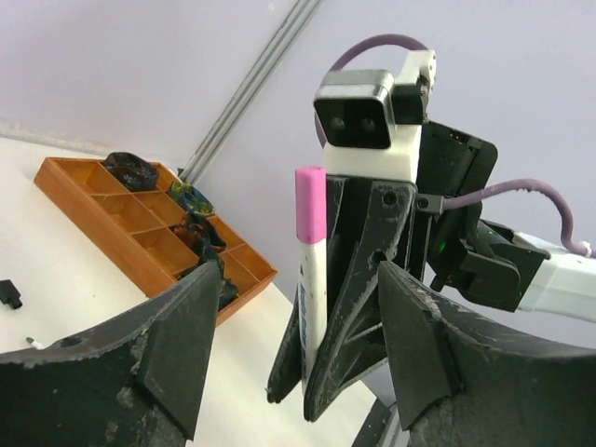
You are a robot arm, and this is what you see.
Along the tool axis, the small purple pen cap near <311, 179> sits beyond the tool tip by 2.1 cm.
